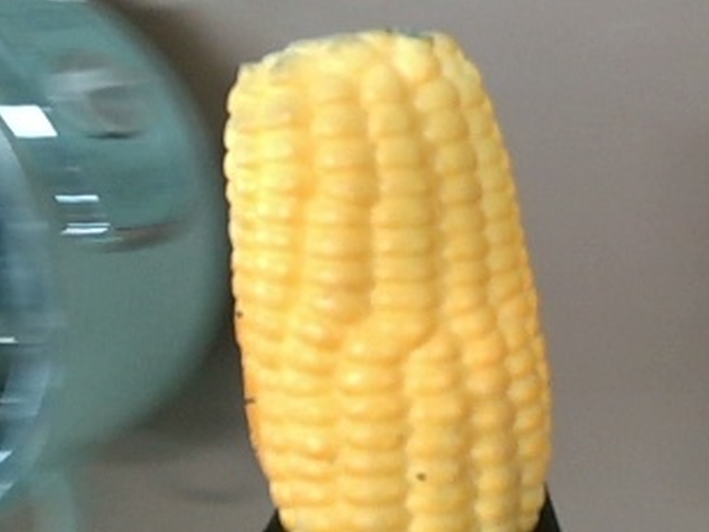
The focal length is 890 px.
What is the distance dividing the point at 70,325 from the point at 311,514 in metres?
0.267

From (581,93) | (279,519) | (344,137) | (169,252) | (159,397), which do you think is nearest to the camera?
(344,137)

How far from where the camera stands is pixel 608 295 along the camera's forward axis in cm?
39.9

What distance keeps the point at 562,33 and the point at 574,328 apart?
0.136 meters

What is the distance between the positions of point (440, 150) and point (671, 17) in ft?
0.907

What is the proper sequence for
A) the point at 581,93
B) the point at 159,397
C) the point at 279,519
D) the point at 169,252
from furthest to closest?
the point at 159,397
the point at 169,252
the point at 581,93
the point at 279,519

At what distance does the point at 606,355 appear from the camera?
0.408 metres

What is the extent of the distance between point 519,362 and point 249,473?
381mm

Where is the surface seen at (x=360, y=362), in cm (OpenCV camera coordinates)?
(0.1, 1.3, 12.2)

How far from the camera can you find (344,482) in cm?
12.6

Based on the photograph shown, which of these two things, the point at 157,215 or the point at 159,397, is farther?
the point at 159,397

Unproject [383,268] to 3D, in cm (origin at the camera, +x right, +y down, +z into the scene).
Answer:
(0.4, 0.0, 12.1)

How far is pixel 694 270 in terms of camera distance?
380mm

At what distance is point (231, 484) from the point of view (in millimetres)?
495

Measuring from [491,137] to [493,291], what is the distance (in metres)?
0.023

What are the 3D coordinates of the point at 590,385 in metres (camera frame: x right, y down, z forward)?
(0.112, 0.057, 0.416)

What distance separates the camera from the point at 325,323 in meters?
0.122

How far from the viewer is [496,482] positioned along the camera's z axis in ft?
0.412

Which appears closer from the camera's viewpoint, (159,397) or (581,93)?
(581,93)

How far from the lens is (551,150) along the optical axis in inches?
15.42

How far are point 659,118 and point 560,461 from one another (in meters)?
0.174

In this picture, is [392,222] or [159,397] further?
[159,397]

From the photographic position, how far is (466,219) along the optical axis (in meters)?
0.123
